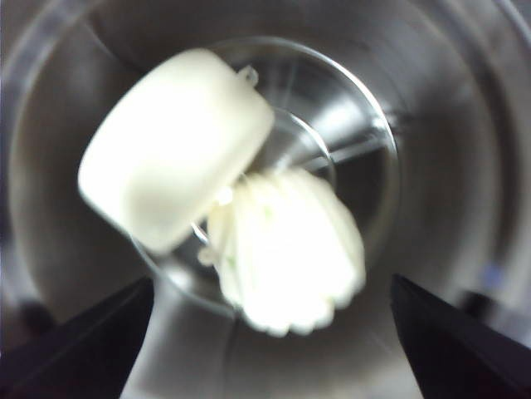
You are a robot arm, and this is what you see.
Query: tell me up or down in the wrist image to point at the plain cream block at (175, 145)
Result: up
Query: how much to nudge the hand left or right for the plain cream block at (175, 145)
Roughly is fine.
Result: left by 4cm
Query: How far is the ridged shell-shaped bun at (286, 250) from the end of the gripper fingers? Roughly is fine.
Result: 3cm
